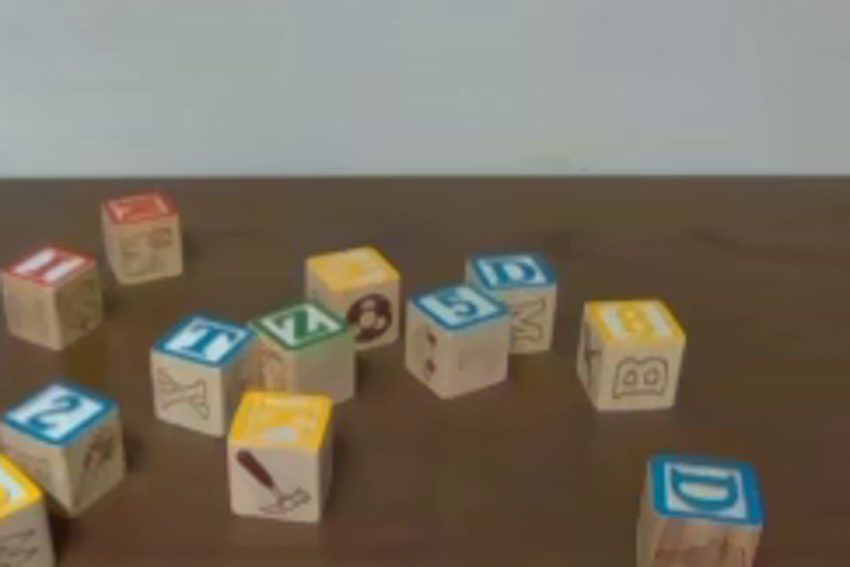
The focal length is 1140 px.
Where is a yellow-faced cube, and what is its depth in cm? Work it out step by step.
Location: (627, 330)
Opposite edges: (578, 355), (683, 355)
Apparent size = 683 - 578 = 105 px
Actual size: about 3.7 cm
Distance = focal length * actual size / apparent size = 1140 * 3.7 / 105 = 40.2 cm
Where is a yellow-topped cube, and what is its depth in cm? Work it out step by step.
Location: (278, 435)
Opposite edges: (279, 393), (279, 516)
Apparent size = 516 - 393 = 123 px
Actual size: about 4.1 cm
Distance = focal length * actual size / apparent size = 1140 * 4.1 / 123 = 38.0 cm
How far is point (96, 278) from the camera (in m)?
0.481
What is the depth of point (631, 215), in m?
0.575
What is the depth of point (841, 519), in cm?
37.3
